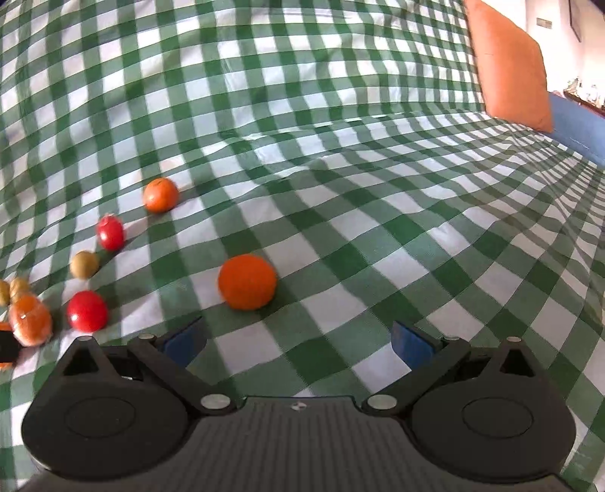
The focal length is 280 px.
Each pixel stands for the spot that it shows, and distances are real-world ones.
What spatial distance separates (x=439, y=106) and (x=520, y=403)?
2.091 ft

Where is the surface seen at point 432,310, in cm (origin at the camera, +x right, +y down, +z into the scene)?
(8.2, 3.5, 16.1)

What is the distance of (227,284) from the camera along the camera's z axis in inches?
6.44

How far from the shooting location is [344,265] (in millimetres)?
193

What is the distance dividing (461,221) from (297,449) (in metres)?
0.24

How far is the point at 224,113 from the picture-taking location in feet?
1.17

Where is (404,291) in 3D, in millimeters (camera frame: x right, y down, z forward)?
(67, 24, 174)

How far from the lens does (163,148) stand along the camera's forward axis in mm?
332

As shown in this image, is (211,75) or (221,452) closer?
(221,452)

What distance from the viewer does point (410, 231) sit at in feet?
0.70

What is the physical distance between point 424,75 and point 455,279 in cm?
50.7

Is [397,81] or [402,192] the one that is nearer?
[402,192]

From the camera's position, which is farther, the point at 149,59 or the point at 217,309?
the point at 149,59

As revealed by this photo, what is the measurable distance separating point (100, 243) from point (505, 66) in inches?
36.26

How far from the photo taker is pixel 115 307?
0.543 feet

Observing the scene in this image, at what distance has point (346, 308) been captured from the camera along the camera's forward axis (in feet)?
0.55

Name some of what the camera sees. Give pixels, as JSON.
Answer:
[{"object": "orange cushion", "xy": [510, 64]}]

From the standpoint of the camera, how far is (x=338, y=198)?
25.3 centimetres
